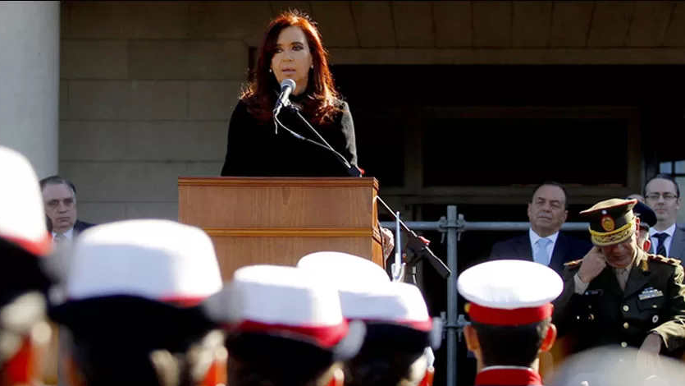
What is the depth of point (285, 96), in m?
10.844
